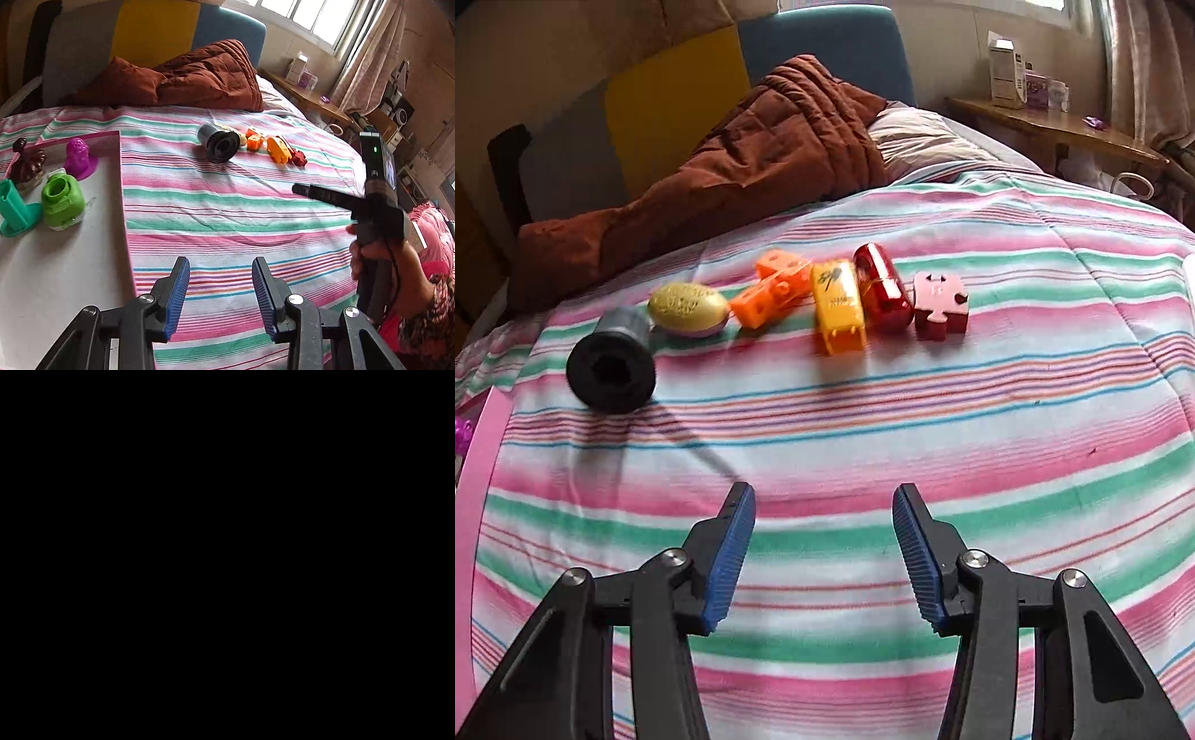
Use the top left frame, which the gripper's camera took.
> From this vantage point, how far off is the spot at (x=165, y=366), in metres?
0.104
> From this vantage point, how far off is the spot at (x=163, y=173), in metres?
0.262
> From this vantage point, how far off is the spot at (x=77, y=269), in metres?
0.135
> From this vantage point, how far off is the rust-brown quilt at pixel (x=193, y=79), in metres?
0.411
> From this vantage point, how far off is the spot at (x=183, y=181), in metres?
0.267
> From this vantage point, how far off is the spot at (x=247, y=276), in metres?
0.194
